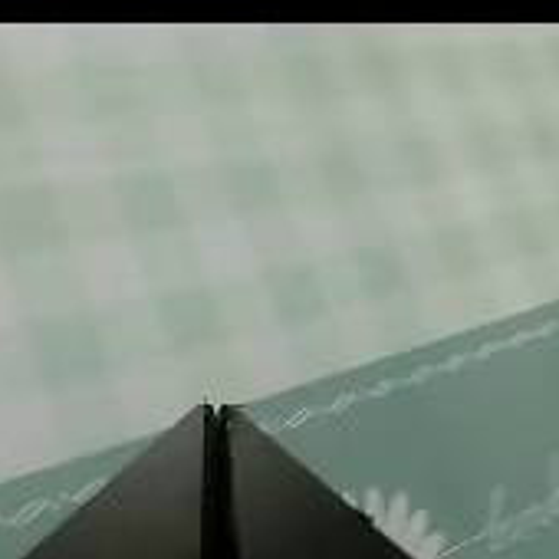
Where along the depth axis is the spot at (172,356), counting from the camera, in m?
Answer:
Its depth is about 0.464m.
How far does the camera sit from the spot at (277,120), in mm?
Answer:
Maybe 556mm.
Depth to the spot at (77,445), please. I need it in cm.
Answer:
I'd say 41.6cm.
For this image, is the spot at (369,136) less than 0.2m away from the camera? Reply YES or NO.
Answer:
NO.
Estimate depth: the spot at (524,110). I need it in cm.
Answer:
About 70.3cm.
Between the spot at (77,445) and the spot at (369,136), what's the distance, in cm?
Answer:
~31.9cm
